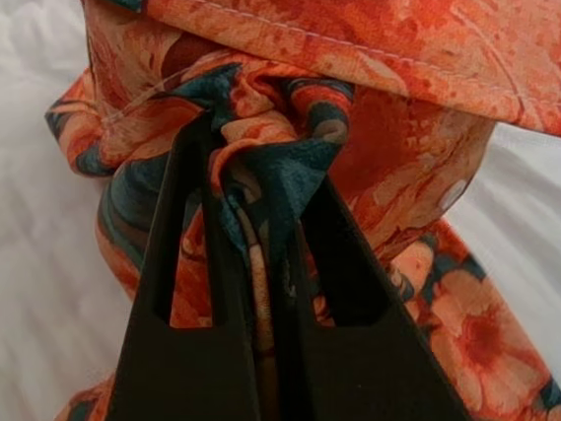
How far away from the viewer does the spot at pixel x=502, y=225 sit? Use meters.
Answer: 0.578
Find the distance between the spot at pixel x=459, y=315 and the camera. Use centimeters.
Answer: 46.7
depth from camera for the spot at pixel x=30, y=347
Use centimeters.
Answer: 37.4
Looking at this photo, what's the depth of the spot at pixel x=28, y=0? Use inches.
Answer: 19.0
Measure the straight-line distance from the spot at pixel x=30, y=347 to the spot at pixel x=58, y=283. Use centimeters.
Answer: 4.3
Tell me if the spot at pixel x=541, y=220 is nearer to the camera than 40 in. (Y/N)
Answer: Y
